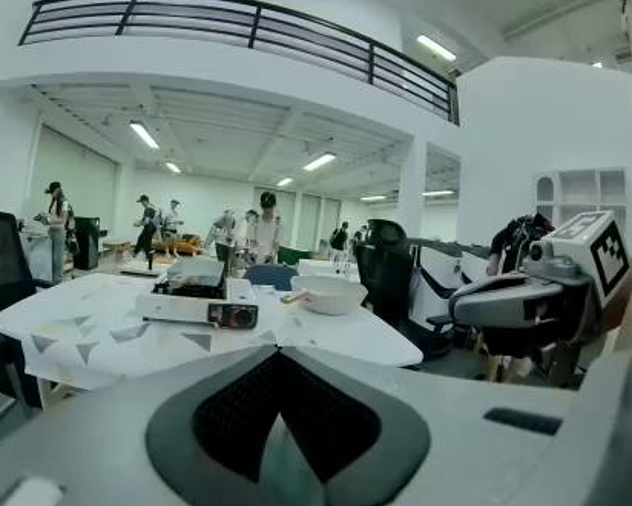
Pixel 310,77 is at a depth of seven feet.
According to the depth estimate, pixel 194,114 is nine feet from the camera.
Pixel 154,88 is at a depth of seven feet.
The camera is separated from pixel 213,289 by two feet.
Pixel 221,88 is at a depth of six feet.
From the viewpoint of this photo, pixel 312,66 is seven feet away.
